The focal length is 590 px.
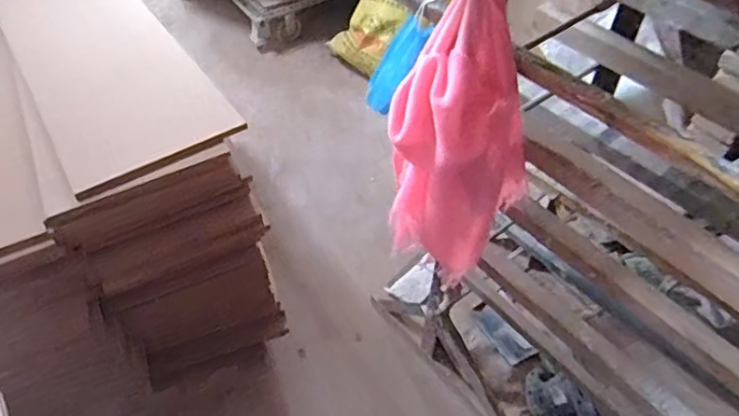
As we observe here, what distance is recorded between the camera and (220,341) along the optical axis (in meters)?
1.339

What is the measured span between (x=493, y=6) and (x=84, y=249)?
740mm

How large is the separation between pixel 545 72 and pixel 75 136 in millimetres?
782

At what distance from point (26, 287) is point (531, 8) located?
1193mm

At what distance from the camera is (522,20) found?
3.931 feet

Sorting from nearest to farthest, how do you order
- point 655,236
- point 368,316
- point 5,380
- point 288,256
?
point 655,236 → point 5,380 → point 368,316 → point 288,256

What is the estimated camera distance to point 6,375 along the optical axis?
1.155 meters

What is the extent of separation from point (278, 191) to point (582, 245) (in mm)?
1186

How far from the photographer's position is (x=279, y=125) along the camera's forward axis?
2.216 metres

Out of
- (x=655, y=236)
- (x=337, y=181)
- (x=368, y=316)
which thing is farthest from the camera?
(x=337, y=181)

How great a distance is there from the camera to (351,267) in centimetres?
176.4

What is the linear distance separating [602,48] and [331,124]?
1184 millimetres

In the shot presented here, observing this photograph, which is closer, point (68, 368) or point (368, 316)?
point (68, 368)

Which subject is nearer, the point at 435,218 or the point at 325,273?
the point at 435,218

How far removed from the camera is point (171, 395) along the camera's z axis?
131.9 centimetres

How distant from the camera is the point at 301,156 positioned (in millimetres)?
2036

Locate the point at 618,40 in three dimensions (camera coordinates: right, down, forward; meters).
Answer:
(0.468, -0.321, 1.125)

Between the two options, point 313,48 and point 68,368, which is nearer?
point 68,368

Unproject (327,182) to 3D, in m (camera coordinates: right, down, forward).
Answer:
(-0.149, -0.094, 2.034)

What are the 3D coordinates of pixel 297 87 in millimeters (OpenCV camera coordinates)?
(-299, -497, 2344)

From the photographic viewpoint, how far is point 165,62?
1117mm

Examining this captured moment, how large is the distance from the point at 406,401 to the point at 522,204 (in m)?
0.687

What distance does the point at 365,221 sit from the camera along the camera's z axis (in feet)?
6.070
